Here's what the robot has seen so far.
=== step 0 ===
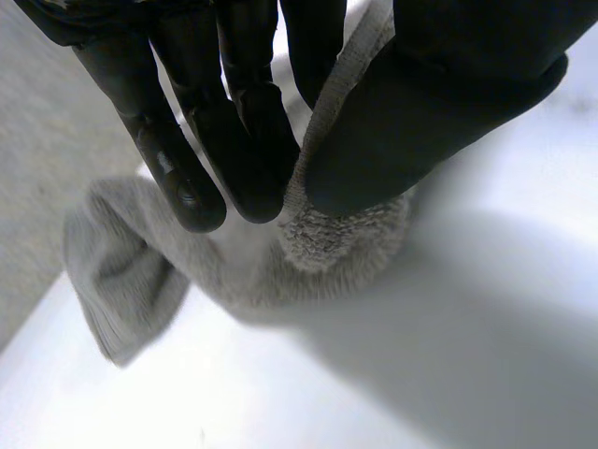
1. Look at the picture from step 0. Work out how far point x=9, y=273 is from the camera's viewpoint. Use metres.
Roughly 0.595 m from the viewpoint.
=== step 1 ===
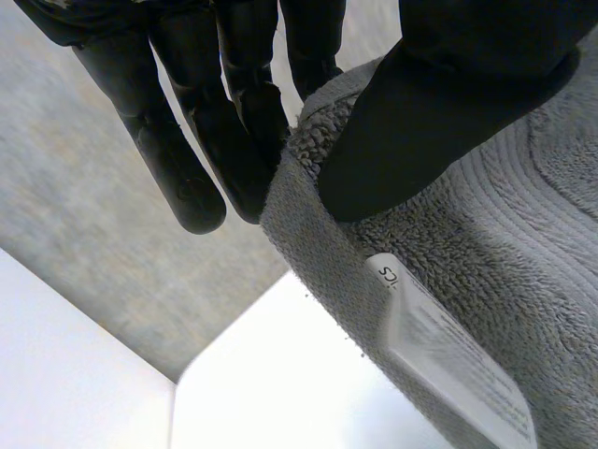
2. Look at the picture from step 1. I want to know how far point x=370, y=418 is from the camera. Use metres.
Around 0.342 m.
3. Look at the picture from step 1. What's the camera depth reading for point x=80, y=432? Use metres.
Around 0.430 m.
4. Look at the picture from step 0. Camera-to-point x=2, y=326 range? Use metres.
0.600 m from the camera.
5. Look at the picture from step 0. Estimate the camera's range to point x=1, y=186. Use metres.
Somewhere near 0.570 m.
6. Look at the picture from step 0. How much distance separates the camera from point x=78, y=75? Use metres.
Maybe 0.608 m.
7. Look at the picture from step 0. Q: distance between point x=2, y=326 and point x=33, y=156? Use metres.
Looks like 0.285 m.
